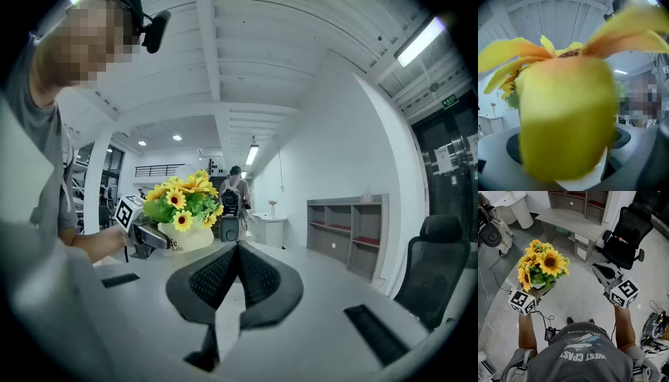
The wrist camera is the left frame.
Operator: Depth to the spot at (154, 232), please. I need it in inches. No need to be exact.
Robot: 7 in
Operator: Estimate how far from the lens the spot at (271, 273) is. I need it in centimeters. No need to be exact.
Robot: 6 cm
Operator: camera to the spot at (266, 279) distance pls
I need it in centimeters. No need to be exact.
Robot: 7 cm
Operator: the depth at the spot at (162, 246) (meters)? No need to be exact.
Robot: 0.17 m
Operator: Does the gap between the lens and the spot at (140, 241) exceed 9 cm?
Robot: Yes
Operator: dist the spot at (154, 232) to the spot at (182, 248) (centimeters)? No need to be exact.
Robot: 7 cm
